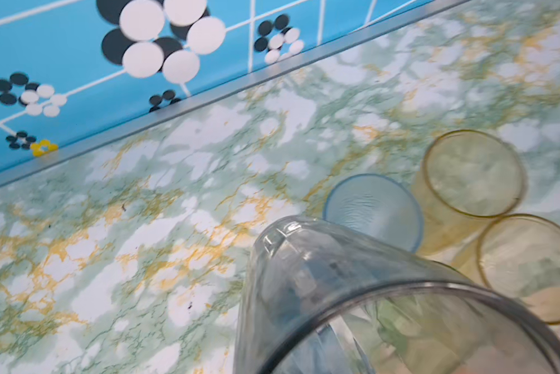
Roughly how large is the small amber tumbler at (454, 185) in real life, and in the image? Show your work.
True span ≈ 9.3 cm
Opposite edges: (420, 205), (514, 151)
Span in the image = √((514 - 420)² + (205 - 151)²) = 108 px
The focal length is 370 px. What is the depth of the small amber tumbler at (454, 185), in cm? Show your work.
Distance = focal length · true span / span in the image = 370 · 9.3 / 108 = 31.9 cm
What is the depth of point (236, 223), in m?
0.485
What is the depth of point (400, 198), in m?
0.334
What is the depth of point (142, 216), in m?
0.502
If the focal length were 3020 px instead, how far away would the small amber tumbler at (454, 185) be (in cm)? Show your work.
Distance = focal length · true span / span in the image = 3020 · 9.3 / 108 = 260.1 cm
